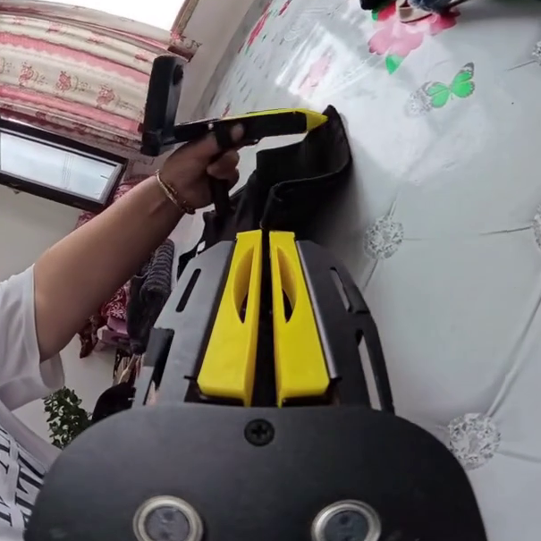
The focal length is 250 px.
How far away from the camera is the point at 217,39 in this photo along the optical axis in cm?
113.6

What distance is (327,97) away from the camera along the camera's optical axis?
0.983 feet

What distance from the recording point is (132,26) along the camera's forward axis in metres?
0.90

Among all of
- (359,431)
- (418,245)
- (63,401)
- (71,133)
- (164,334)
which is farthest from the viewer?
(71,133)

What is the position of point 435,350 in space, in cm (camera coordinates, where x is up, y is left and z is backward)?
(-5.3, -10.5, -14.1)

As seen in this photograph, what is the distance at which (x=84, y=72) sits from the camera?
1039 mm

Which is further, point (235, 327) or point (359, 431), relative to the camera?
point (235, 327)

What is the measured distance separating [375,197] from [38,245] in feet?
7.86

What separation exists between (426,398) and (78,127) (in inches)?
85.29

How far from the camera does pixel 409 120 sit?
18.4 cm

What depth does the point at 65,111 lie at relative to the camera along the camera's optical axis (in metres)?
1.19

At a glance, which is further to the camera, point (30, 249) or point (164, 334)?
point (30, 249)

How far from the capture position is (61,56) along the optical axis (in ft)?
2.92

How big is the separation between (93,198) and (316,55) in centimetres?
180.5

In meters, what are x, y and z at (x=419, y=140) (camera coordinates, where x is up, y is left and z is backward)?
(0.103, -0.127, -0.173)

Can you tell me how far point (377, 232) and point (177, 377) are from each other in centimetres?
18.9

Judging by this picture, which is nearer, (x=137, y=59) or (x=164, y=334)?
(x=164, y=334)

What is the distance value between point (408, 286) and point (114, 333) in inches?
62.18

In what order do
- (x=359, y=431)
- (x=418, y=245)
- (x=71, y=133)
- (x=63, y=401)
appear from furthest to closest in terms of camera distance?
(x=71, y=133), (x=63, y=401), (x=418, y=245), (x=359, y=431)

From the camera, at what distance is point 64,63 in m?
0.94

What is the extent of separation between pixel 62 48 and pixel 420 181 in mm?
2076

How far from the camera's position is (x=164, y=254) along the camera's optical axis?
871 millimetres

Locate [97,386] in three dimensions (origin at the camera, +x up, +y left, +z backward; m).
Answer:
(-0.820, 1.135, -1.378)
